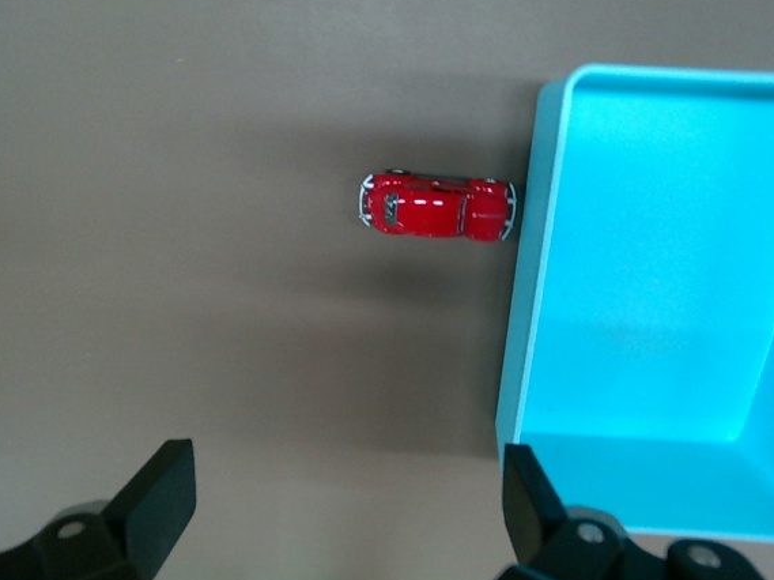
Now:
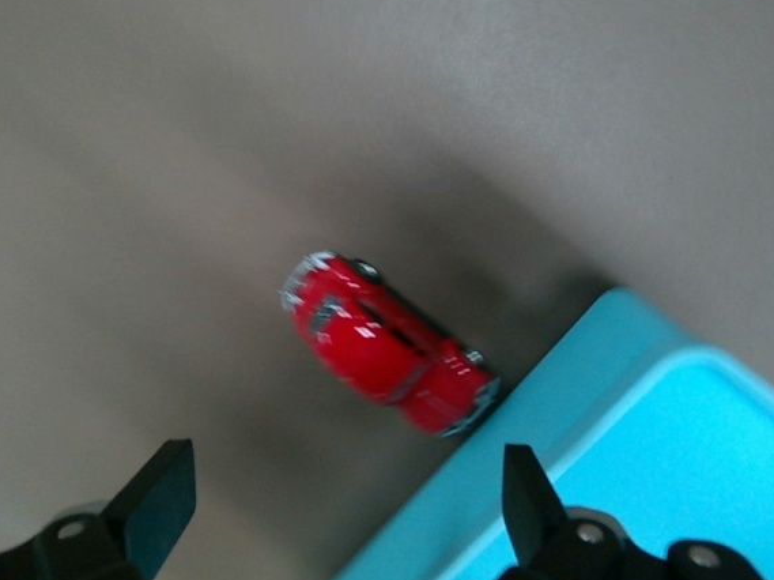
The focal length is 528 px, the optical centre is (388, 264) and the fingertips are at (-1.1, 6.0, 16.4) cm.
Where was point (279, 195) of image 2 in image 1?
[320, 163]
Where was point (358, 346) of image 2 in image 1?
[421, 213]
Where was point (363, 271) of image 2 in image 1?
[395, 173]
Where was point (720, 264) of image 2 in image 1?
[591, 29]
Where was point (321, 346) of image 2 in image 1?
[401, 228]
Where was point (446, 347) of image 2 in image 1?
[472, 183]
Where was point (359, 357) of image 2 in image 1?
[425, 218]
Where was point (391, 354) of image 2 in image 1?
[442, 205]
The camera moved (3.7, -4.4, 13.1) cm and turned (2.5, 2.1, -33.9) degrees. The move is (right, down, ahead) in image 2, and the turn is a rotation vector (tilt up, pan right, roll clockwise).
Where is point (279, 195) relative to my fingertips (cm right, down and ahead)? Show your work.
Match in image 1: (320, 163)
Lens distortion: small
Without the rotation = (320, 163) rotated by (-2.5, -2.1, 33.9) degrees = (363, 159)
Parallax in x = 363 - 279 = 84 px
Pixels from centre = 363 - 388 = -25 px
Depth = (focal length * move right - pixels from centre * move ahead) / parallax = (528 * 3.7 - (-25) * 13.1) / 84 = (1953.6 - (-327.5)) / 84 = 2281.1 / 84 = 27.2 cm
Right of the camera = (x - centre x) * depth / focal length = (279 - 388) * 27.2 / 528 = -5.6 cm
Down from the camera = (y - centre y) * depth / focal length = (195 - 264) * 27.2 / 528 = -3.6 cm
Offset = (right, down, depth) - fingertips = (-5.6, -3.6, 27.2) - (-1.1, 6.0, 16.4) = (-4.5, -9.6, 10.8) cm
Between the fingers? no
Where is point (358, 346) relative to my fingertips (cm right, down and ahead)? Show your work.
Match in image 1: (421, 213)
Lens distortion: small
Without the rotation = (421, 213) rotated by (-2.5, -2.1, 33.9) degrees = (419, 256)
Parallax in y = 256 - 346 = -90 px
Pixels from centre = 256 - 264 = -8 px
Depth = (focal length * move down - pixels from centre * move ahead) / parallax = (528 * (-4.4) - (-8) * 13.1) / (-90) = (-2323.2 - (-104.8)) / (-90) = -2218.4 / (-90) = 24.6 cm
Right of the camera = (x - centre x) * depth / focal length = (358 - 388) * 24.6 / 528 = -1.4 cm
Down from the camera = (y - centre y) * depth / focal length = (346 - 264) * 24.6 / 528 = 3.8 cm
Offset = (right, down, depth) - fingertips = (-1.4, 3.8, 24.6) - (-1.1, 6.0, 16.4) = (-0.3, -2.2, 8.2) cm
Between the fingers? no
